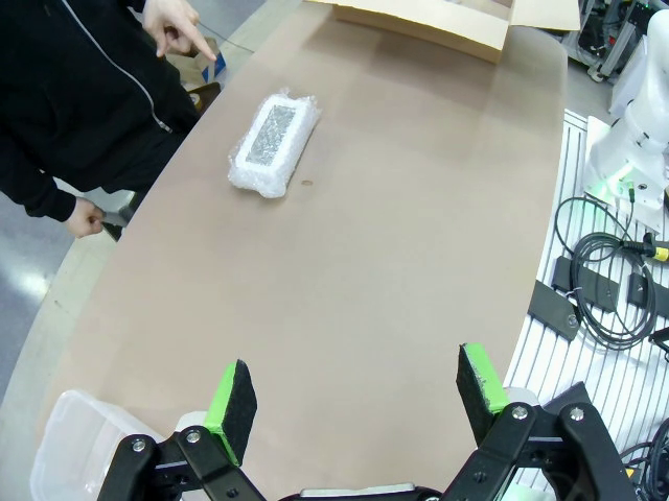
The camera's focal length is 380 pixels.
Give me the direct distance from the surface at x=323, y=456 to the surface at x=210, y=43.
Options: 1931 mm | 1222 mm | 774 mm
1931 mm
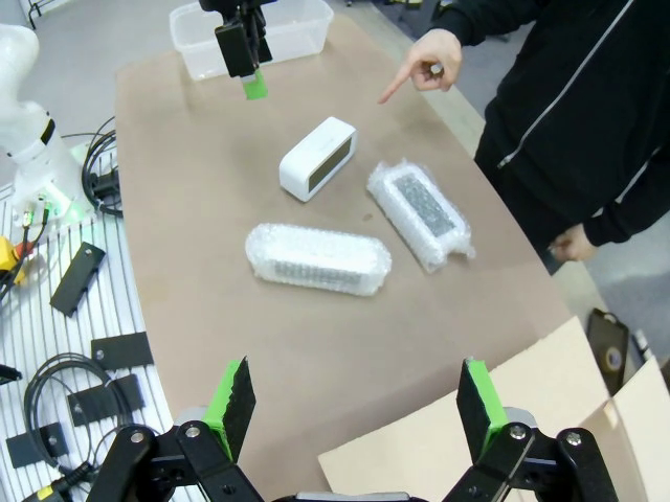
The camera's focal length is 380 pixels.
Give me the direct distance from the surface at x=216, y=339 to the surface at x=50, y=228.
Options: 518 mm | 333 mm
518 mm
